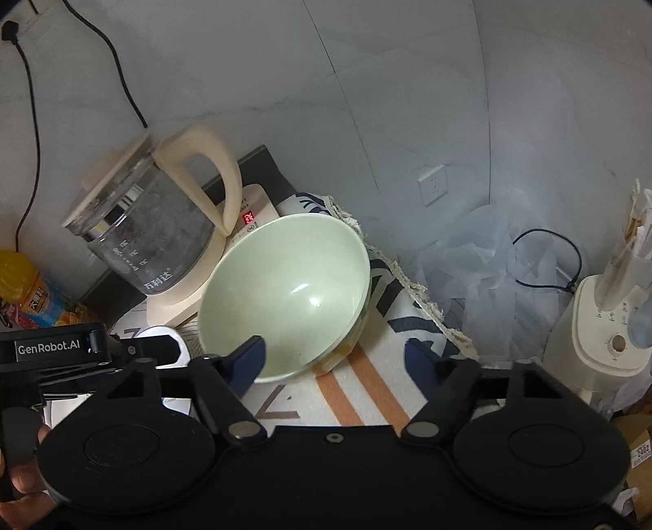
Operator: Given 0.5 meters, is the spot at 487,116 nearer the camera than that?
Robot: No.
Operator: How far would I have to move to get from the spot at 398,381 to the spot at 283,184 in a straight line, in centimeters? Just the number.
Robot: 33.0
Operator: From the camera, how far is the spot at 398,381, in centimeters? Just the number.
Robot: 22.0
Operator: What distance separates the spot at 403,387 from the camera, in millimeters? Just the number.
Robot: 216
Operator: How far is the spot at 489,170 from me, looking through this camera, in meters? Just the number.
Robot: 0.774
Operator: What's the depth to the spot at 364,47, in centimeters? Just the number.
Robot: 41.1
